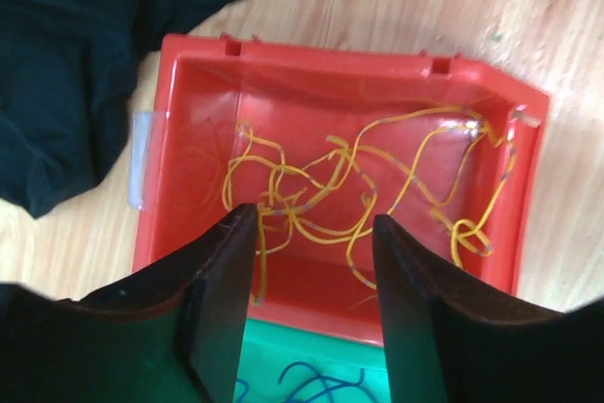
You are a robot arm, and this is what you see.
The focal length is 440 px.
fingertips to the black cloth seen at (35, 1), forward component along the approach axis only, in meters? 0.109 m from the fingertips.
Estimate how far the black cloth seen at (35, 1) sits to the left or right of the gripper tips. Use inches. It's 5.4 in left.
